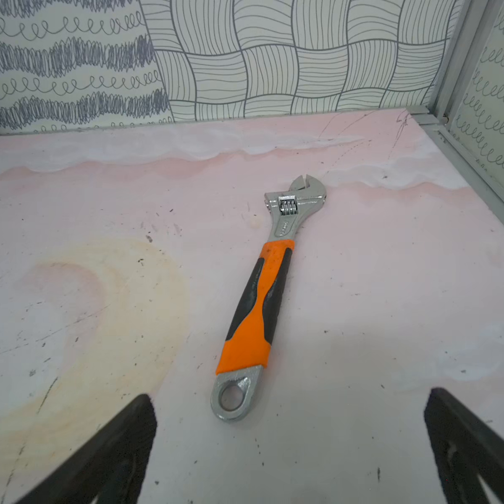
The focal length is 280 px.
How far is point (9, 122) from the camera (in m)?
0.370
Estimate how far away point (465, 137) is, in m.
0.411
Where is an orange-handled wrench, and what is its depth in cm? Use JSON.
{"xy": [250, 337], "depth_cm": 17.0}
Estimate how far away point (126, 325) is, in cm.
19.0
